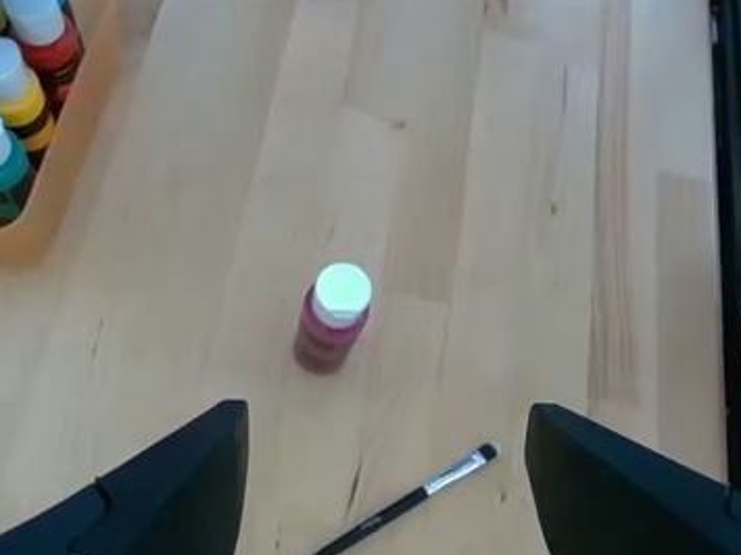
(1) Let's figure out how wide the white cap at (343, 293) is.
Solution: 2.7 centimetres
